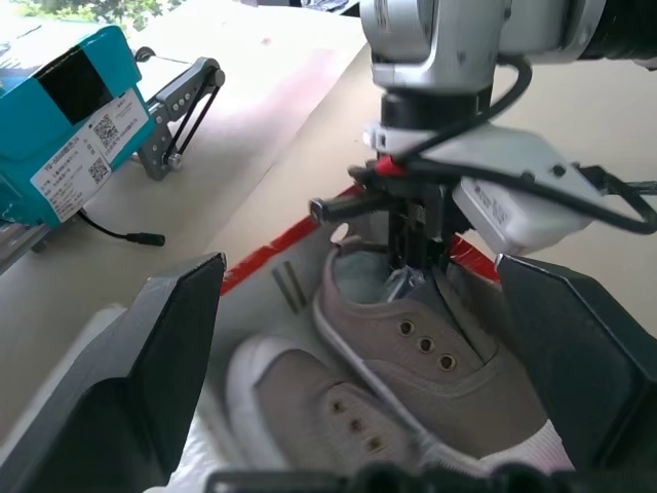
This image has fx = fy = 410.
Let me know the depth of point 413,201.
About 219 mm
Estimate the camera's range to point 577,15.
About 187 mm
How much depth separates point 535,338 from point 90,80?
About 192 mm
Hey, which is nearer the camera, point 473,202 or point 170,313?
Point 170,313
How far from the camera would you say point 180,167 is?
About 420 mm
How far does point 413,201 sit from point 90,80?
About 239 mm
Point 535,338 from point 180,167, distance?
About 401 mm
